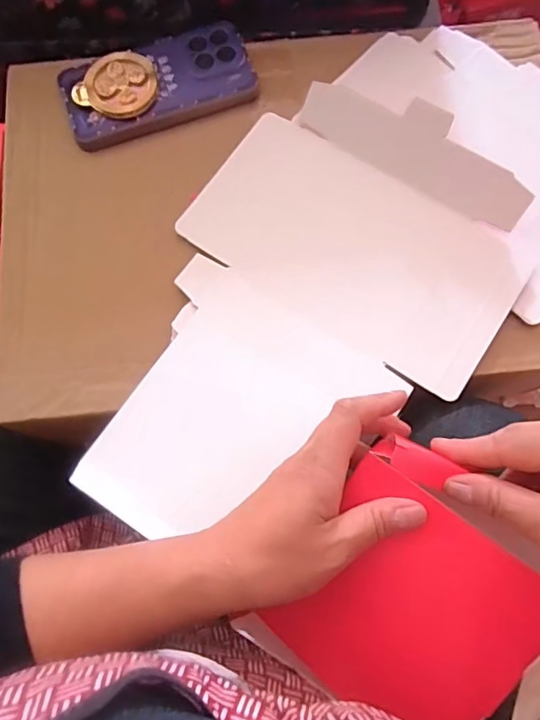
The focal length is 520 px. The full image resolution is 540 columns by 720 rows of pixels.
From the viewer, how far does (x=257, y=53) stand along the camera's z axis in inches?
17.02

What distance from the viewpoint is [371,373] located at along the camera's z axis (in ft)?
1.171

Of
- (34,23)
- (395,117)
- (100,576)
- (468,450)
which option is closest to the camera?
(100,576)

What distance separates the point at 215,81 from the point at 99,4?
0.118 metres

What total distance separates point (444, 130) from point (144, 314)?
0.249m

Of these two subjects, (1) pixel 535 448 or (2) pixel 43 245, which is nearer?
(1) pixel 535 448

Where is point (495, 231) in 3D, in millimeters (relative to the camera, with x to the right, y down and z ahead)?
(163, -93, 376)

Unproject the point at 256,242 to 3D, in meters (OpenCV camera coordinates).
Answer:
(-0.010, -0.087, 0.386)

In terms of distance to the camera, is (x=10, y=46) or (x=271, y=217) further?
(x=10, y=46)

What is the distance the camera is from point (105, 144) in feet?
1.335

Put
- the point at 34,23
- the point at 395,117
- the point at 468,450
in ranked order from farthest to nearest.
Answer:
the point at 34,23
the point at 395,117
the point at 468,450

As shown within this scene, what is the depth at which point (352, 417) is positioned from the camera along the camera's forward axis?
10.90 inches

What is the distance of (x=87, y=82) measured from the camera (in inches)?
16.11

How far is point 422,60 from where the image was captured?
0.424 metres

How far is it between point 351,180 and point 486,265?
0.120 meters

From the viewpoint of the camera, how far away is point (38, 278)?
0.386m

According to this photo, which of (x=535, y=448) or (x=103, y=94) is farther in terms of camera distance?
(x=103, y=94)

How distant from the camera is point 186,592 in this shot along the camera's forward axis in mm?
248

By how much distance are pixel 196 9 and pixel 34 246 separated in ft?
0.797

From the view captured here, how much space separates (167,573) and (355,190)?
0.300 meters

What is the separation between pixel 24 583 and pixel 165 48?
40.3cm

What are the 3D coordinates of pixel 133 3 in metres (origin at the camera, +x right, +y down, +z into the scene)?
(-0.112, -0.295, 0.430)

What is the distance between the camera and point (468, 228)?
15.11 inches
